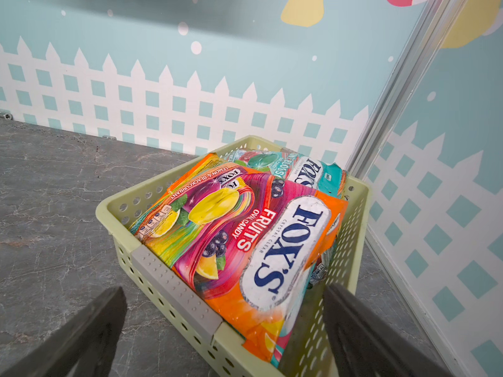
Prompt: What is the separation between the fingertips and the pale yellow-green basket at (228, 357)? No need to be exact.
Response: I'd put it at 2 inches.

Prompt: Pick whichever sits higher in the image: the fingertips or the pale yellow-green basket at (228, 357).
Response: The fingertips are higher in the image.

